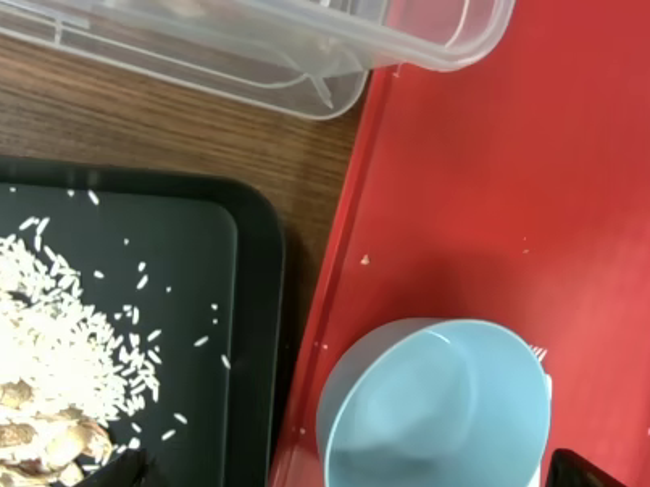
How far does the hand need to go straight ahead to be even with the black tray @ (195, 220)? 14 cm
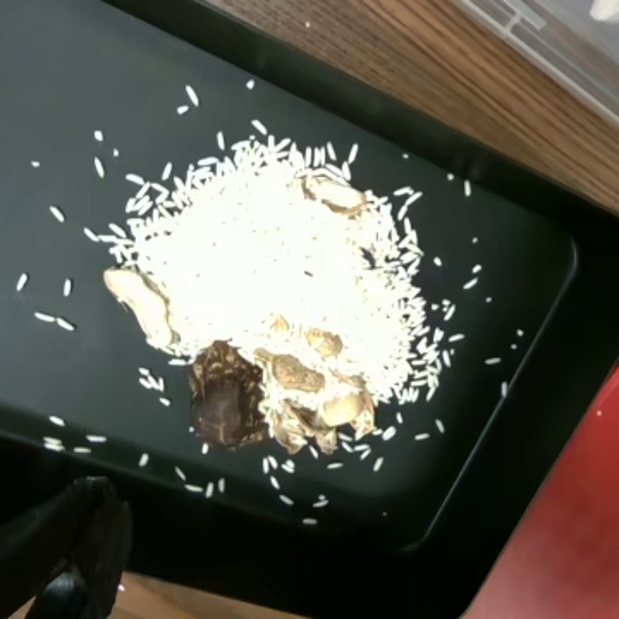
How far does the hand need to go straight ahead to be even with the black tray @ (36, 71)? 13 cm
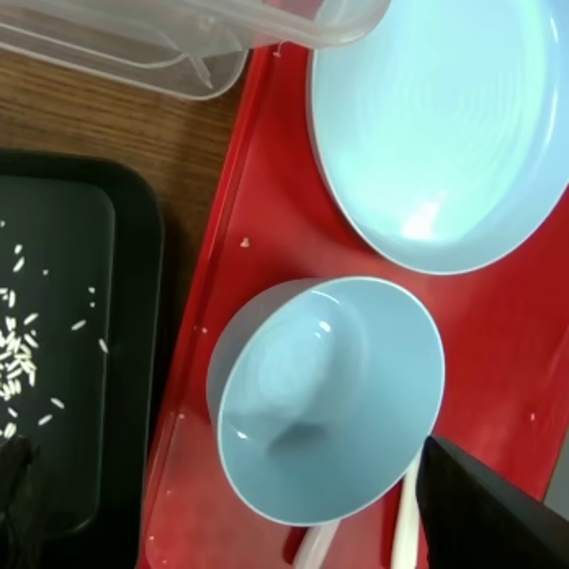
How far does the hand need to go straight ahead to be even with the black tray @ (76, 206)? 14 cm
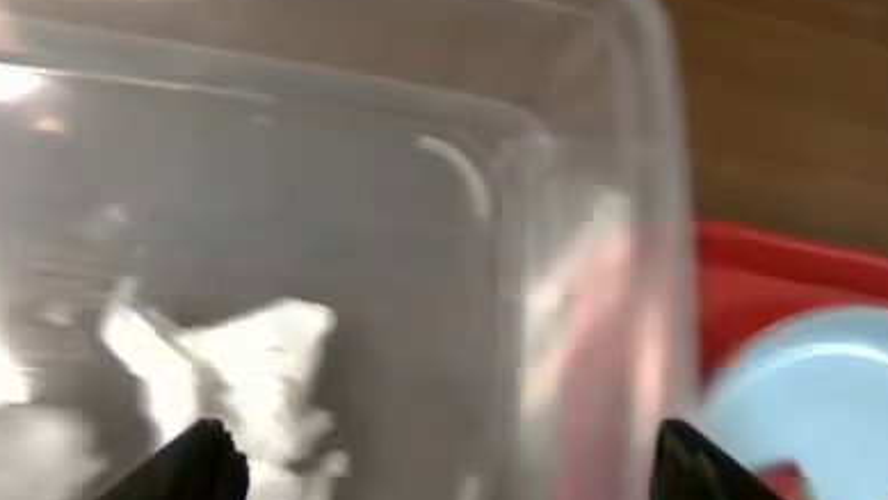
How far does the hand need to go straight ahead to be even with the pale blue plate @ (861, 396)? 15 cm
